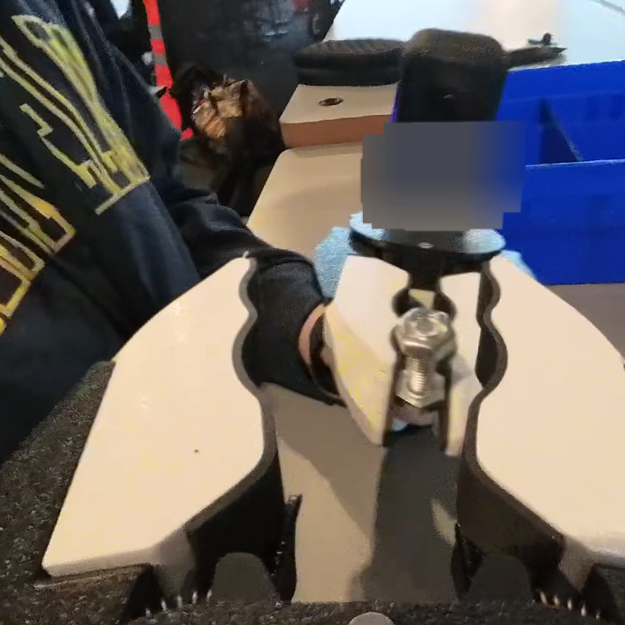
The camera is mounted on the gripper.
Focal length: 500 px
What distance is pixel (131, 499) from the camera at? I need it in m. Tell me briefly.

Pixel (131, 499) lies at roughly 0.070 m from the camera.

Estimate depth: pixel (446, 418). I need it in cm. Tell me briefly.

Pixel (446, 418) is at a depth of 13.7 cm.

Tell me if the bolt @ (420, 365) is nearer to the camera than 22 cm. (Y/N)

Y.

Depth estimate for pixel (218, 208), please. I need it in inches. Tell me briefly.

The range from the camera to pixel (218, 208) is 14.5 in.

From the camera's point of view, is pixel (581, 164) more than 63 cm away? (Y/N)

N.

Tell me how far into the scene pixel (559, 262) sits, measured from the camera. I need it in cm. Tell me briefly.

From the lens, pixel (559, 262) is about 33.3 cm away.

